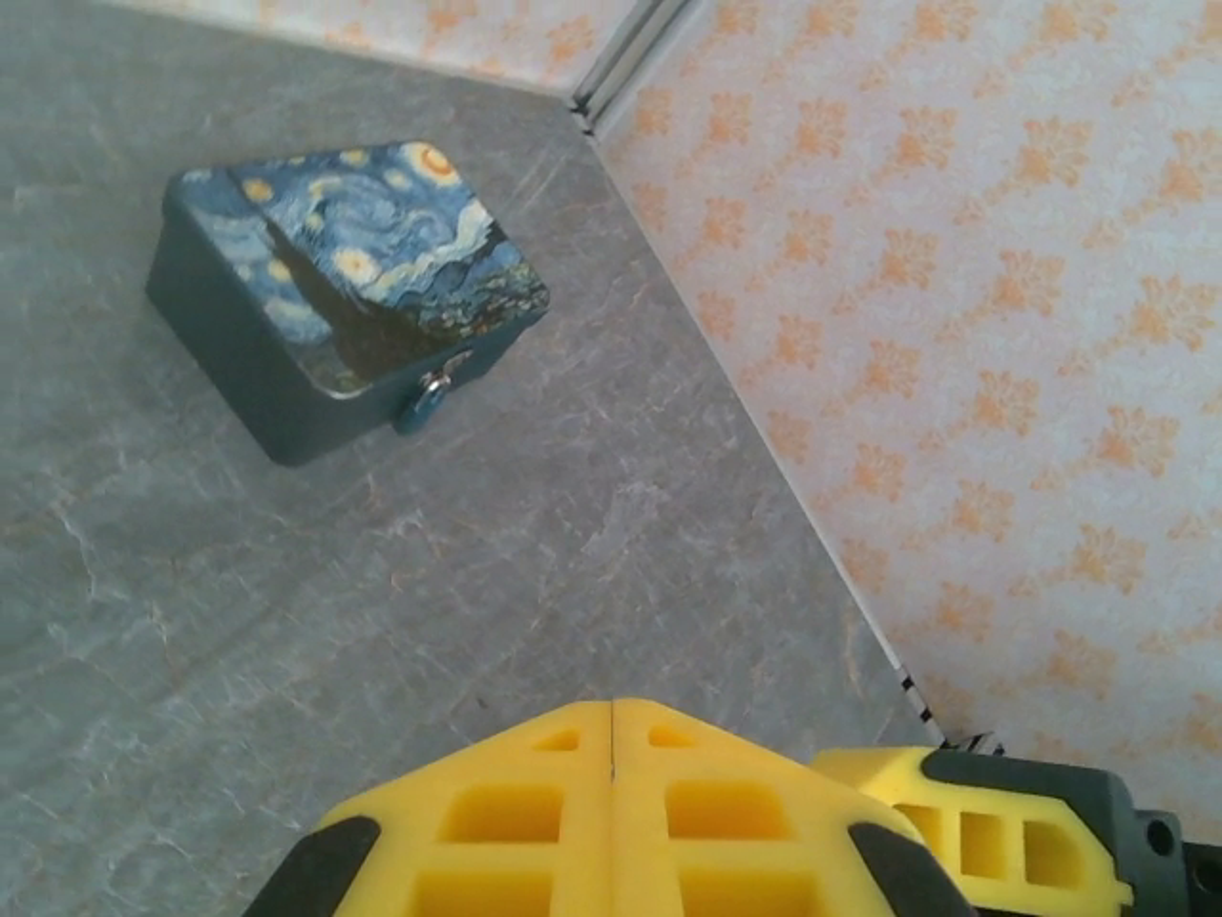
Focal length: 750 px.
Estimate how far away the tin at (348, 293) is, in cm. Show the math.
True size ≈ 14.9 cm
Edge pixels: (246, 161), (434, 404)
Size in the image = √((434 - 246)² + (404 - 161)²) = 307 px
Distance = focal length · true size / size in the image = 750 · 14.9 / 307 = 36.4 cm
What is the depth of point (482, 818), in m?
0.07
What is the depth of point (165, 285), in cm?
36.4
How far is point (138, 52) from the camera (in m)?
0.45
